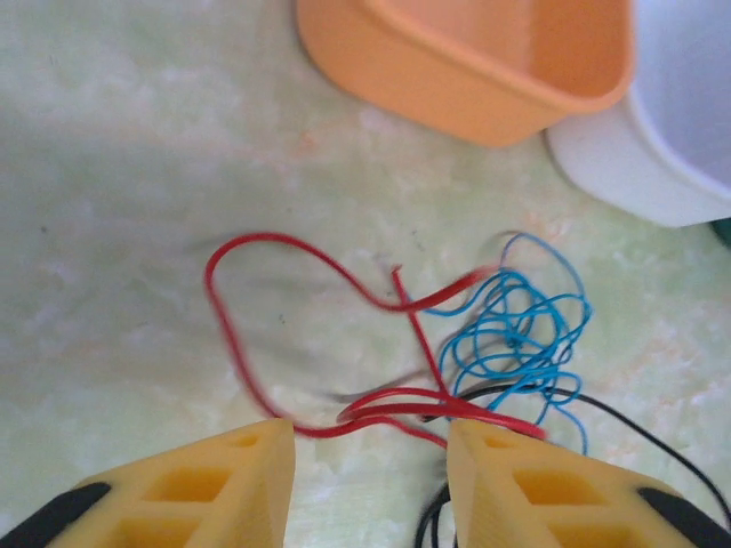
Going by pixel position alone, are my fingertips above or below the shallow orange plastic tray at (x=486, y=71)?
below
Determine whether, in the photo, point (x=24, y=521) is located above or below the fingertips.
below
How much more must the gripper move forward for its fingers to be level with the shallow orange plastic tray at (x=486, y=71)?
about 121 mm
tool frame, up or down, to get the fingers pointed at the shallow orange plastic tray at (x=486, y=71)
up
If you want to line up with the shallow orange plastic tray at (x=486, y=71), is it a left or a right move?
right
